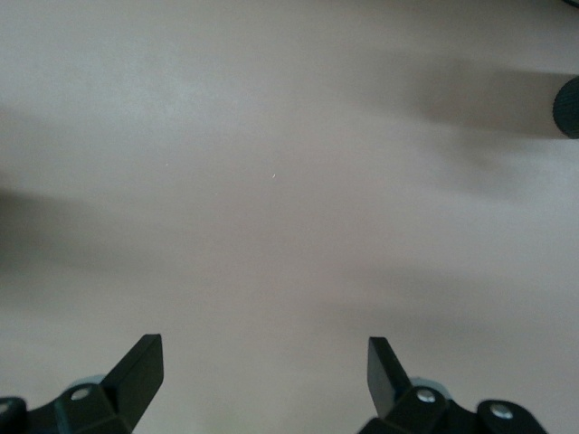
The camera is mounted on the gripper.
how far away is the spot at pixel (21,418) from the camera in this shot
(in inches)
Estimated at 4.0 in.
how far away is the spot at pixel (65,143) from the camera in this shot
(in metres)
Its depth is about 0.559 m.
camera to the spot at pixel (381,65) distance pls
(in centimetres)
The camera is 53.0 cm from the spot at pixel (381,65).
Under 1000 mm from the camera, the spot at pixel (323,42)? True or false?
true
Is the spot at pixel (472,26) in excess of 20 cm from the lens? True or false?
true
